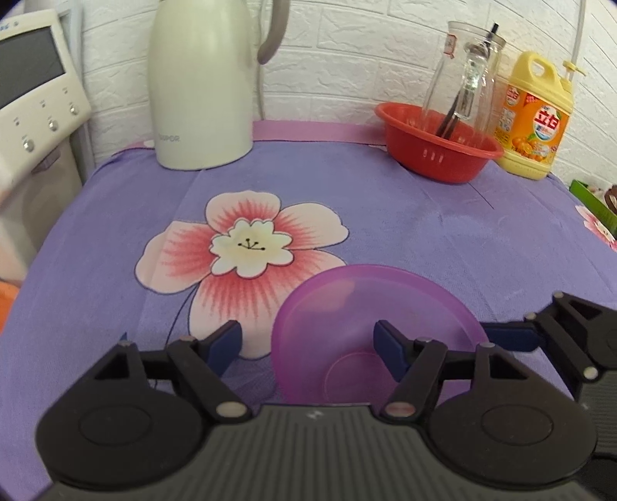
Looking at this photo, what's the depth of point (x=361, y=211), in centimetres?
26.0cm
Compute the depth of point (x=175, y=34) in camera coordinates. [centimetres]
19.4cm
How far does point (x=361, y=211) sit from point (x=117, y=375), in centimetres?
23.0cm
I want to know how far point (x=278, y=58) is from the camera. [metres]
0.339m
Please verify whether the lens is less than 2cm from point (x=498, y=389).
no
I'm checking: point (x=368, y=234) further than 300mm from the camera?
no
